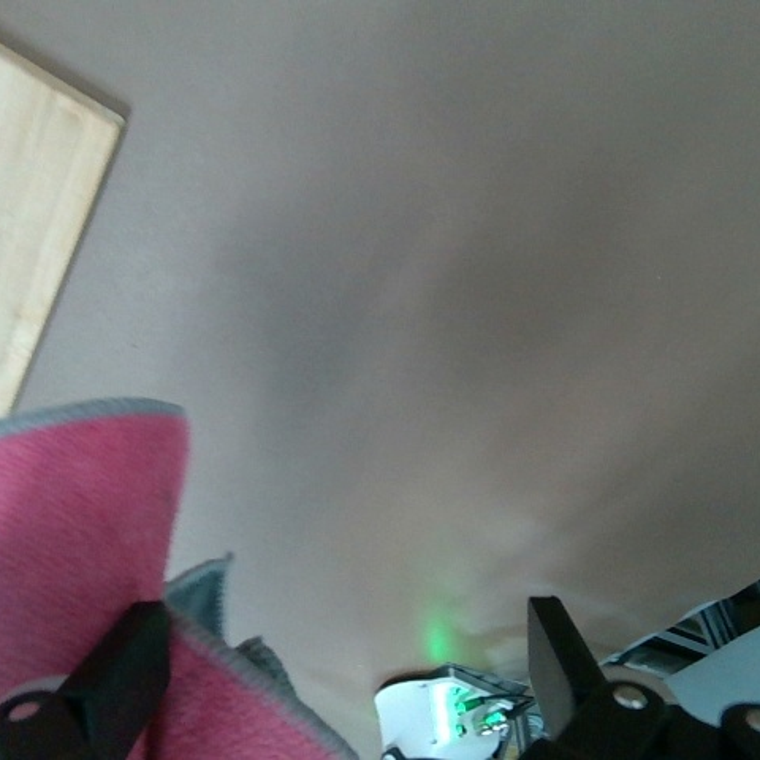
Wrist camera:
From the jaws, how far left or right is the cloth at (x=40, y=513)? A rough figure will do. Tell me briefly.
7cm to the left.
